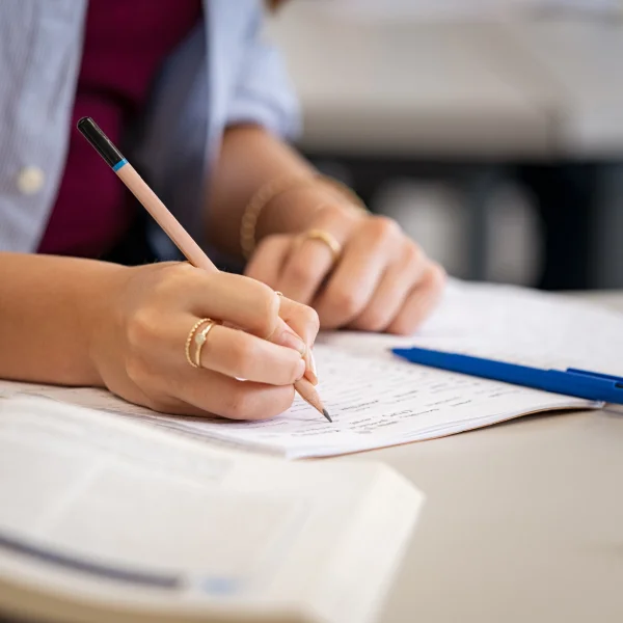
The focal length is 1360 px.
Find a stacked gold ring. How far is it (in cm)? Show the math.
Pixel: (197, 341)
Edge pixels: (190, 363), (205, 318)
Apparent span = sqrt((205 - 190)**2 + (363 - 318)**2) = 47 px
Real span ~ 1.9 cm
Distance from the camera = focal length * real span / apparent span = 1360 * 1.9 / 47 = 55.0 cm
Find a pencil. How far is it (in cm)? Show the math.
Pixel: (167, 223)
Edge pixels: (82, 117), (329, 421)
Apparent span = sqrt((329 - 82)**2 + (421 - 117)**2) = 392 px
Real span ~ 16.5 cm
Distance from the camera = focal length * real span / apparent span = 1360 * 16.5 / 392 = 57.2 cm
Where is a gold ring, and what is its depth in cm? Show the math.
Pixel: (201, 341)
Edge pixels: (195, 367), (209, 320)
Apparent span = sqrt((209 - 195)**2 + (367 - 320)**2) = 49 px
Real span ~ 1.9 cm
Distance from the camera = focal length * real span / apparent span = 1360 * 1.9 / 49 = 52.7 cm
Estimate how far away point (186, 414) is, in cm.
56.1
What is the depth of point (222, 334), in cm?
53.0
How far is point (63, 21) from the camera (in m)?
0.777
